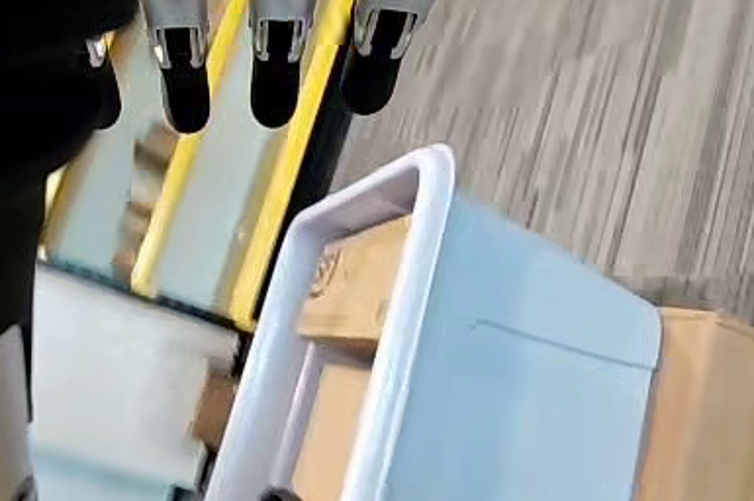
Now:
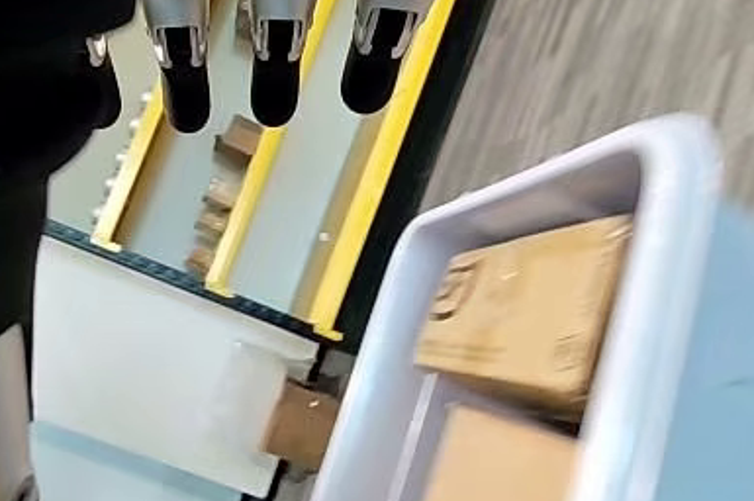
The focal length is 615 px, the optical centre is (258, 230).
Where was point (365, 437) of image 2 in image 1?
[259, 397]
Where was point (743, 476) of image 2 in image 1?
[478, 382]
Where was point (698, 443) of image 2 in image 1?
[446, 361]
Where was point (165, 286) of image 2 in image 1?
[97, 289]
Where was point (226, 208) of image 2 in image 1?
[147, 211]
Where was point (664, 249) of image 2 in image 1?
[416, 234]
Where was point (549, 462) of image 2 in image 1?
hidden
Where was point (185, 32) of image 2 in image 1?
on the gripper
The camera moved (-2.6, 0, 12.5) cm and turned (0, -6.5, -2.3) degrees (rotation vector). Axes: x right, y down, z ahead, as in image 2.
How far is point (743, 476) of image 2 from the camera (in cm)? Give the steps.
Match in image 1: (478, 382)
Lens distortion: small
With the camera's turn undone = (478, 382) rotated by (0, 6.5, 2.3) degrees = (554, 400)
Disparity in x = 554 − 743 = -189 px
Pixels from centre = 554 − 258 = 296 px
Depth = (focal length × move right − pixels from centre × move ahead) / disparity = (615 × (-2.6) − 296 × 12.5) / (-189) = (-1599 − 3700) / (-189) = -5299 / (-189) = 28.0 cm
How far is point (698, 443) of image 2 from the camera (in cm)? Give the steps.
Match in image 1: (446, 361)
Lens distortion: small
With the camera's turn undone = (446, 361) rotated by (0, 6.5, 2.3) degrees = (520, 376)
Disparity in x = 520 − 698 = -178 px
Pixels from centre = 520 − 258 = 262 px
Depth = (focal length × move right − pixels from centre × move ahead) / disparity = (615 × (-2.6) − 262 × 12.5) / (-178) = (-1599 − 3275) / (-178) = -4874 / (-178) = 27.4 cm
